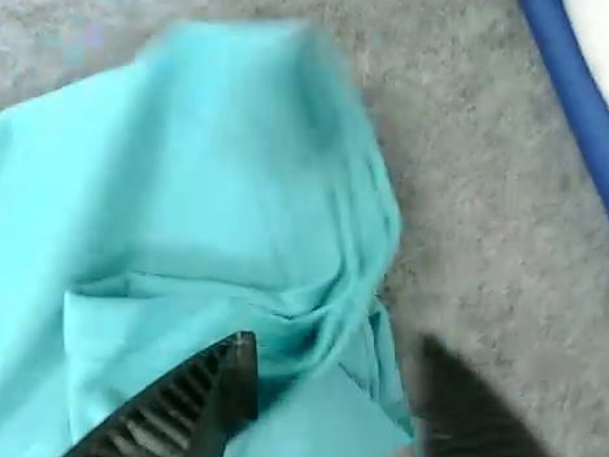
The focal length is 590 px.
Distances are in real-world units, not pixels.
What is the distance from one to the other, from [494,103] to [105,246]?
12.0 cm

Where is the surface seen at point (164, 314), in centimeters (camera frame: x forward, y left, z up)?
(15.2, 3.6, -2.2)

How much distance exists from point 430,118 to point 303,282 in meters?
0.065

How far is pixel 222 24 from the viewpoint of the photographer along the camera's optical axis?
169mm

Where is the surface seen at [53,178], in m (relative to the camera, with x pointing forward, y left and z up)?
(0.150, 0.065, 0.013)

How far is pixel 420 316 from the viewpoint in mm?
189

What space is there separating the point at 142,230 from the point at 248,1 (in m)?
0.071

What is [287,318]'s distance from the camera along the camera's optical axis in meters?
0.153

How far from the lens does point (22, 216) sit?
0.152 m

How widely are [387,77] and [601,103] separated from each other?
58 mm

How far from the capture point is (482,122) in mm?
182

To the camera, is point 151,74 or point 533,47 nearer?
point 151,74

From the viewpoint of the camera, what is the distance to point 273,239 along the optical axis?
156 mm

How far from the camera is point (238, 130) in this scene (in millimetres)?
153

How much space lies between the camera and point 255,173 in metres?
0.154

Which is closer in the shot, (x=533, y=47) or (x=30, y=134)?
(x=30, y=134)

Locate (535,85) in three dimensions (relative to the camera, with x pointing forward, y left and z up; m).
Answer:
(0.181, -0.068, 0.043)

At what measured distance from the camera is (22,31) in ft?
0.538

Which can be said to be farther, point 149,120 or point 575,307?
point 575,307

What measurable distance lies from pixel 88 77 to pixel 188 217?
52 mm

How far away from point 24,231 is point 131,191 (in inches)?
1.19
